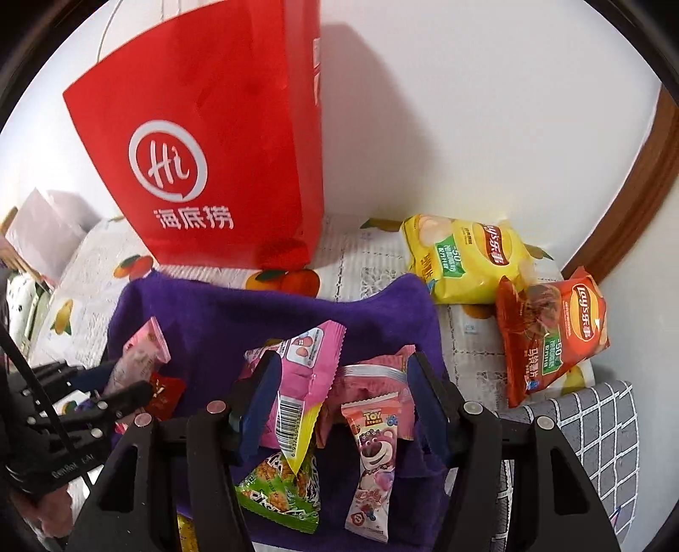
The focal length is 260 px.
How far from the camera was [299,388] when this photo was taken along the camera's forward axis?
0.487 feet

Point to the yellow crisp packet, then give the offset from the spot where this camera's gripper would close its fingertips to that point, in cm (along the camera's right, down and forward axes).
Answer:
[467,259], offset (12.2, -6.6, 11.7)

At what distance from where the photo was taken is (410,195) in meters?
0.314

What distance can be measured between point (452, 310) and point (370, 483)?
19.6 centimetres

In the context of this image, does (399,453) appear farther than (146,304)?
No

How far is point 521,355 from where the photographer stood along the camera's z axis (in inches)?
7.97

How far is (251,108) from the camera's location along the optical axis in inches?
5.03

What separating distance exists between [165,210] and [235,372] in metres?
0.170

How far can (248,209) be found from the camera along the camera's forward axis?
0.666 feet

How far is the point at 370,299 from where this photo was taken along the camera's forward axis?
0.247m

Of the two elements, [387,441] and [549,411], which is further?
[549,411]

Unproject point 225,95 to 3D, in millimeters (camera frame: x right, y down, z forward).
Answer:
(-75, -120, 117)

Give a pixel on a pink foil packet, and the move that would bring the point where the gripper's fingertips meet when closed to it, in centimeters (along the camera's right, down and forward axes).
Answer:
(310,373), offset (-2.3, 1.6, 2.6)

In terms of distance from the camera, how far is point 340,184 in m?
0.310

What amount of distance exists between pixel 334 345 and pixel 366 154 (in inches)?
8.58

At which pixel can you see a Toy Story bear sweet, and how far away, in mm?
[374,459], 139 mm

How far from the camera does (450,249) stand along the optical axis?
0.245 m

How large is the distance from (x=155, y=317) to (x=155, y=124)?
0.186 meters

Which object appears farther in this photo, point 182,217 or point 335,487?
point 182,217

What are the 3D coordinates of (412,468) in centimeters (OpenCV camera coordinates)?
(4.7, 12.6, 14.8)
